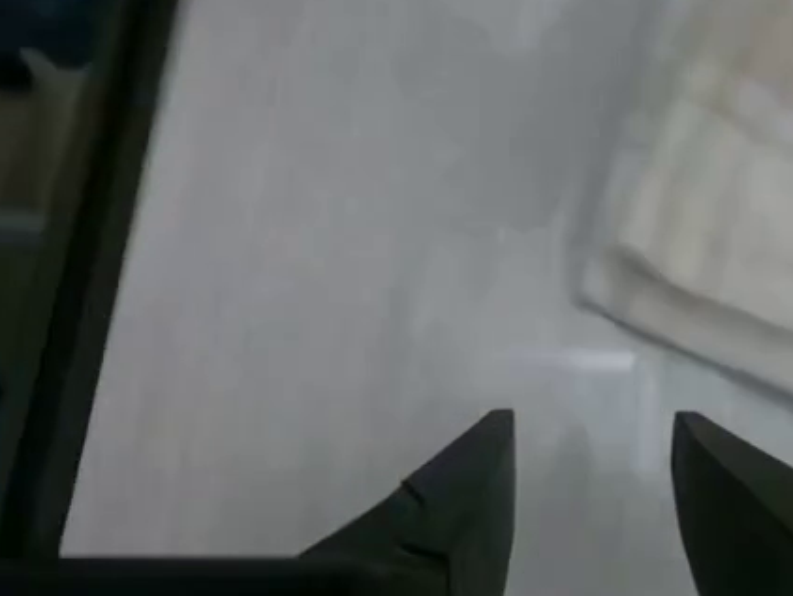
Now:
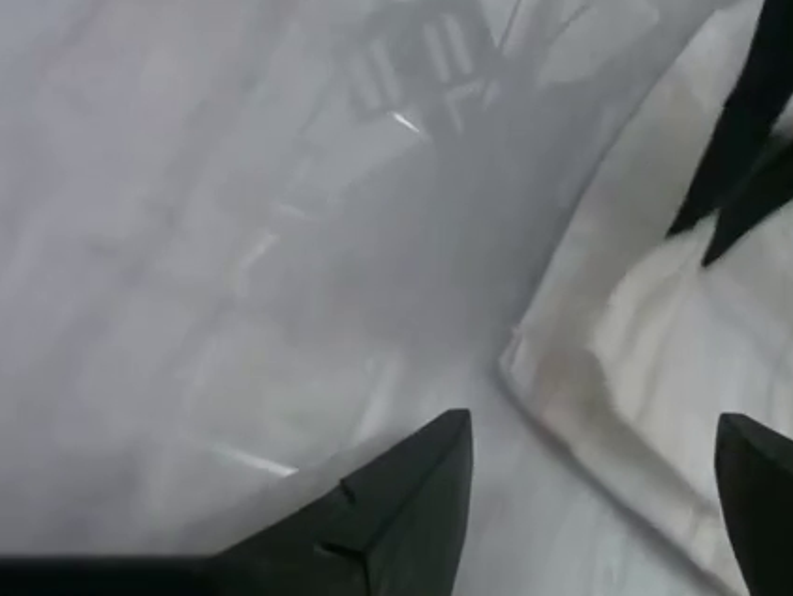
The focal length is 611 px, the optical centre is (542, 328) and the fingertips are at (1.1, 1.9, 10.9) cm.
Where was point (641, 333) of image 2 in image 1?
[683, 205]
